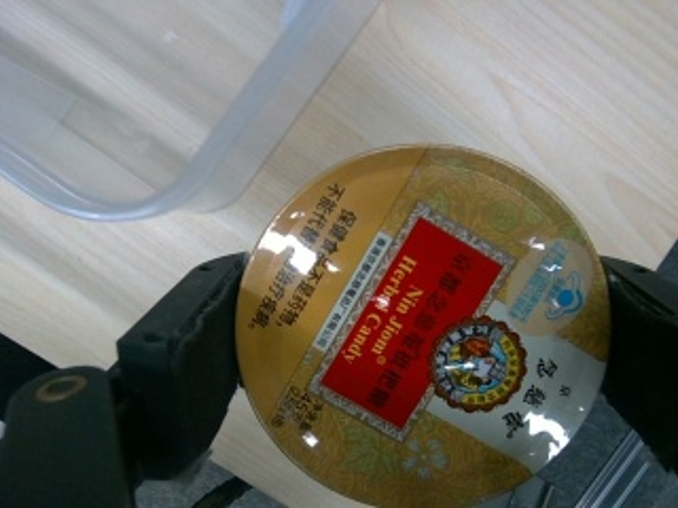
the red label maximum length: 3 centimetres
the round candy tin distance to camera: 7 centimetres
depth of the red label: 7 centimetres
